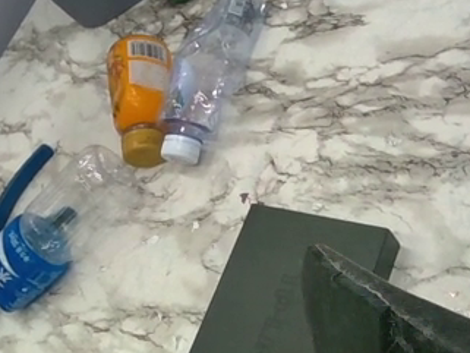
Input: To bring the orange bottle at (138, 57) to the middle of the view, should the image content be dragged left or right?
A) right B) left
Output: A) right
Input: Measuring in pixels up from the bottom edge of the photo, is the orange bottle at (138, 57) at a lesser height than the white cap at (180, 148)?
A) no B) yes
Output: A) no
